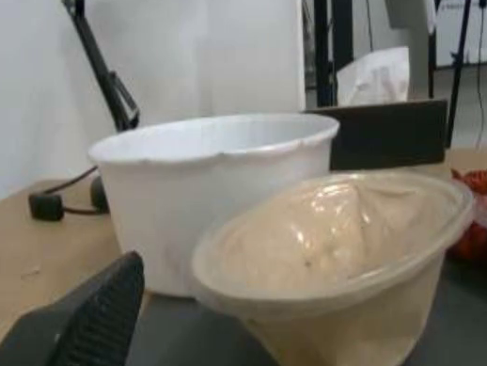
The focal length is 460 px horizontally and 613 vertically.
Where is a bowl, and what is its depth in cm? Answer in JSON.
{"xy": [180, 176], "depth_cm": 31.7}
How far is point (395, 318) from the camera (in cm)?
22.4
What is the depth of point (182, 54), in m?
0.779
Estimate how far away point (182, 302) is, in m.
0.351
